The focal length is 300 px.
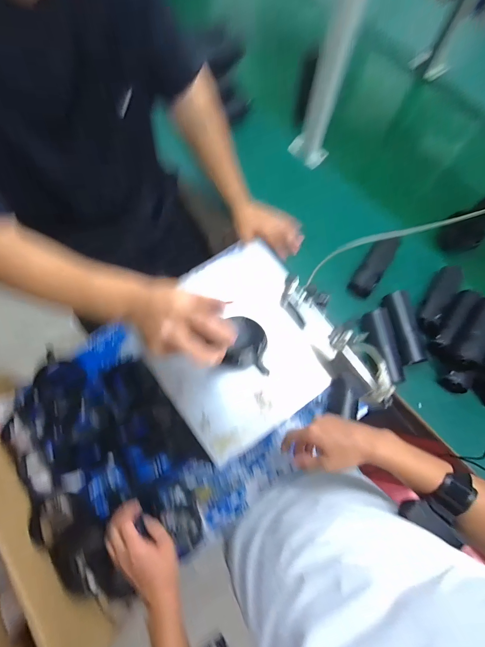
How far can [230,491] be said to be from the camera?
57.5 cm

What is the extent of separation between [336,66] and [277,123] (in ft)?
0.832

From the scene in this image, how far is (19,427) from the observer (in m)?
0.594

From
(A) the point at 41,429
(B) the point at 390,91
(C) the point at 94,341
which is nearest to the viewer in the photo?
(A) the point at 41,429

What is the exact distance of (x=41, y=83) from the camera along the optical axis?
0.446m

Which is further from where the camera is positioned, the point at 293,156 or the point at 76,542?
the point at 293,156

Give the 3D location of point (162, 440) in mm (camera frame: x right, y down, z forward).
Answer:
(-168, 251, 602)

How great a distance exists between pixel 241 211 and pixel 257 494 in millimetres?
628

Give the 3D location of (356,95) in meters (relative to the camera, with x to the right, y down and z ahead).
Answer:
(0.470, -0.930, 1.352)

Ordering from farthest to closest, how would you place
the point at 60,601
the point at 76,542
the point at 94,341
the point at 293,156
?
the point at 293,156 → the point at 94,341 → the point at 76,542 → the point at 60,601

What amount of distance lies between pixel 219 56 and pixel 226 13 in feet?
3.404

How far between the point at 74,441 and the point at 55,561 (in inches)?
8.35

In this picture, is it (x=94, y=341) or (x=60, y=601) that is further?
(x=94, y=341)

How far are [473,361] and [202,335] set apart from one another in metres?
0.548

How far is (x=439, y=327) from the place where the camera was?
653 mm

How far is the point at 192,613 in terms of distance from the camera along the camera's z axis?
0.472 m

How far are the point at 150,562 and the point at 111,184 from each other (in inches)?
25.46

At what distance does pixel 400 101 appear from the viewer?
1140 mm

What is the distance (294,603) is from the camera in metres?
0.262

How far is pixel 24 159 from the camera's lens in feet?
1.524

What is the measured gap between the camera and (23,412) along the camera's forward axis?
598 mm

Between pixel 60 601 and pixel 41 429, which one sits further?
pixel 41 429

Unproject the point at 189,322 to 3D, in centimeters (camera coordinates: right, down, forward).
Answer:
(-6.0, 0.2, 33.5)
